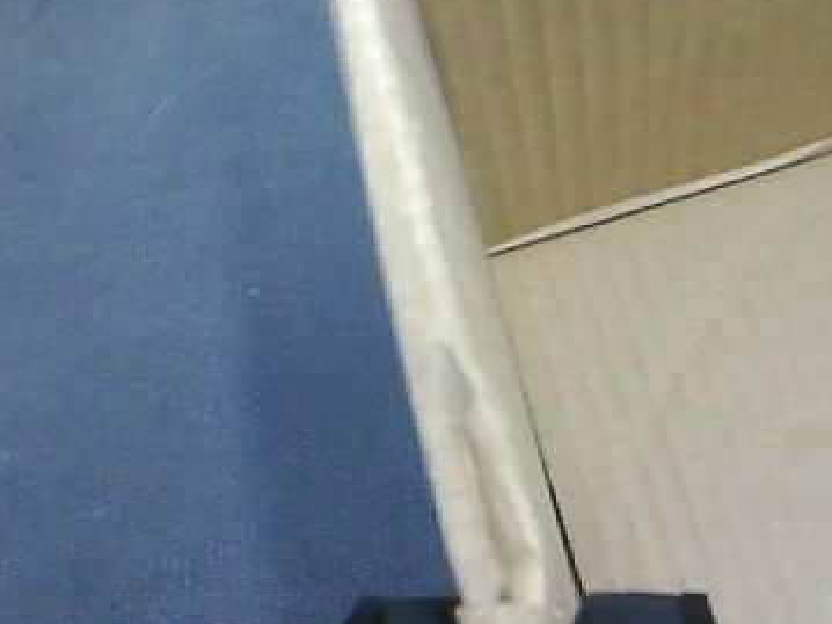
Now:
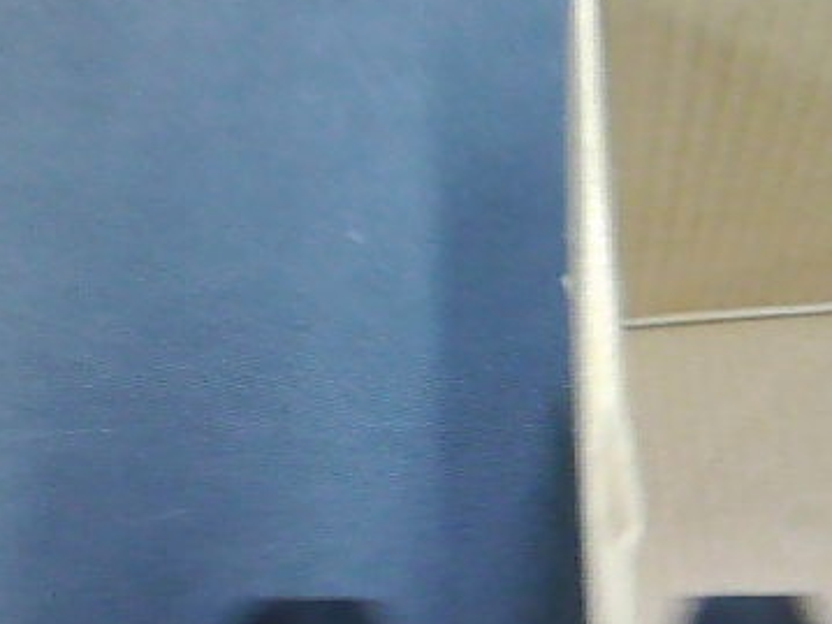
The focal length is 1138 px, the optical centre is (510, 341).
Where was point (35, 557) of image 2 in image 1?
[8, 542]
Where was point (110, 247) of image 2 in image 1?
[74, 307]
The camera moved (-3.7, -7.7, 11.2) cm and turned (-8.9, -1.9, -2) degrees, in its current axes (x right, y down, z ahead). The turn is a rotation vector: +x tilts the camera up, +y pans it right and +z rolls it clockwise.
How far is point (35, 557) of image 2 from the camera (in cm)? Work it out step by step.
In image 1: (8, 542)
Lens distortion: small
Corrected for the turn = (8, 542) rotated by (8.9, 1.9, 2) degrees = (56, 345)
Parallax in y = 345 - 557 = -212 px
Pixels from centre = 345 - 341 = 4 px
Depth = (focal length × move down - pixels from centre × move ahead) / parallax = (1138 × (-7.7) - 4 × 11.2) / (-212) = (-8762.6 - 44.8) / (-212) = -8807.4 / (-212) = 41.5 cm
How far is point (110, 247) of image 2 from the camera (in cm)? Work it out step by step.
In image 1: (74, 307)
Lens distortion: small
Corrected for the turn = (74, 307) rotated by (8.9, 1.9, 2) degrees = (114, 115)
Parallax in y = 115 - 247 = -132 px
Pixels from centre = 115 - 341 = -226 px
Depth = (focal length × move down - pixels from centre × move ahead) / parallax = (1138 × (-7.7) - (-226) × 11.2) / (-132) = (-8762.6 - (-2531.2)) / (-132) = -6231.4 / (-132) = 47.2 cm
